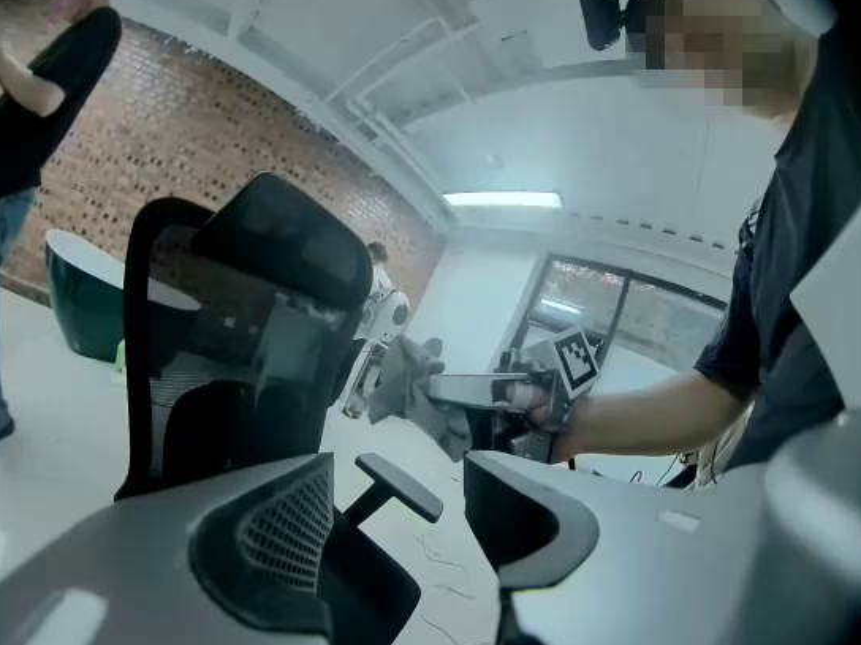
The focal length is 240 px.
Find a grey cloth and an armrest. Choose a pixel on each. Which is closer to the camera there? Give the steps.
Grey cloth: pixel (409, 365), depth ≈ 21.4 cm
Armrest: pixel (391, 481), depth ≈ 51.4 cm
Compare the depths: 21.4 < 51.4
Closer: grey cloth
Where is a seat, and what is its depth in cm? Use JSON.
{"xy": [244, 301], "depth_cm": 37.8}
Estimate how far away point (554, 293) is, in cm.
255.7
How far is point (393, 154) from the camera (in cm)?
218.0
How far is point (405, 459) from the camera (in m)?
2.054
